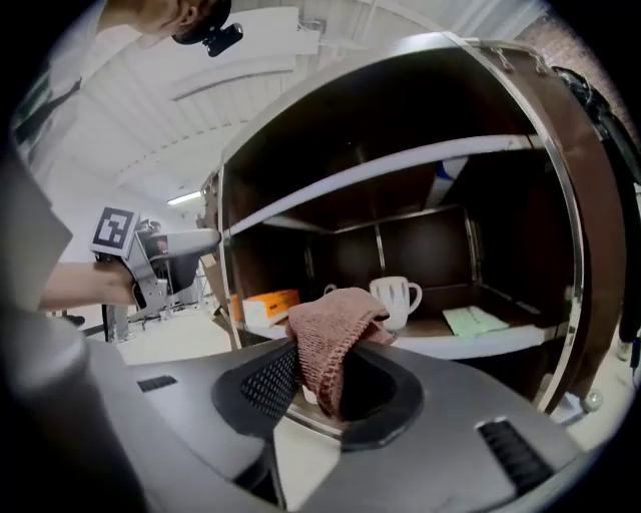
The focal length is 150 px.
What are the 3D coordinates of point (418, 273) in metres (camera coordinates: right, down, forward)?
(0.379, 0.058, 0.536)

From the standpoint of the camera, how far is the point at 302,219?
41.1 centimetres

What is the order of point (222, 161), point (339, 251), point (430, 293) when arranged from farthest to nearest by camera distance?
point (339, 251)
point (430, 293)
point (222, 161)

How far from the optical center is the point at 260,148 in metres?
0.391

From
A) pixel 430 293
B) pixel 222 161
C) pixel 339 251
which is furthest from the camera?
pixel 339 251

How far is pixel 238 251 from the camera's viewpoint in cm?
45.7

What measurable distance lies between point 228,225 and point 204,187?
12.85 inches

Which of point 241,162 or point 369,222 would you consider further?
point 369,222

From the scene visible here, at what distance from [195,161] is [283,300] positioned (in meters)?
3.615

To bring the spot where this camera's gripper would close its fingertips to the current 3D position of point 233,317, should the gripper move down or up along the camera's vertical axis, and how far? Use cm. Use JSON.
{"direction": "down", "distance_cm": 12.7}

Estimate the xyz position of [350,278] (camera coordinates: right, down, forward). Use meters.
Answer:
(0.130, 0.092, 0.690)

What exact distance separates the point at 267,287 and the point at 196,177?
393.6 centimetres

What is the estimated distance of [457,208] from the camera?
0.435 meters

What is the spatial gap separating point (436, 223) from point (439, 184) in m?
0.301

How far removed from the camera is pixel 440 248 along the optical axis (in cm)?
48.6

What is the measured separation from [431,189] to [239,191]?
58.7 centimetres

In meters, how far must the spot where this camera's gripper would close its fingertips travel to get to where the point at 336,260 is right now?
0.615

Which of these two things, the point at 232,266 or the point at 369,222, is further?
the point at 369,222

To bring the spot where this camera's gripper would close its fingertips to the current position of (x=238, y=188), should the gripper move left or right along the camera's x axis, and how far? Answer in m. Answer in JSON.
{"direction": "left", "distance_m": 0.294}

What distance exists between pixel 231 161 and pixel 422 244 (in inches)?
29.50

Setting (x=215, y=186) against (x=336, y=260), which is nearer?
(x=215, y=186)

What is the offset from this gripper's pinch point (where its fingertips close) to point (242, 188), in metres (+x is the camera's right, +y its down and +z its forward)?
(-0.287, -0.311, 0.390)

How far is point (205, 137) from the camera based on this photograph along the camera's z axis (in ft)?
5.458

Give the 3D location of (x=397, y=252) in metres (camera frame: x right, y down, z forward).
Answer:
(0.302, -0.021, 0.571)

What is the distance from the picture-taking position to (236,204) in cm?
47.0

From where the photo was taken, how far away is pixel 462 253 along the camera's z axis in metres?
0.443

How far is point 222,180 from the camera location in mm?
419
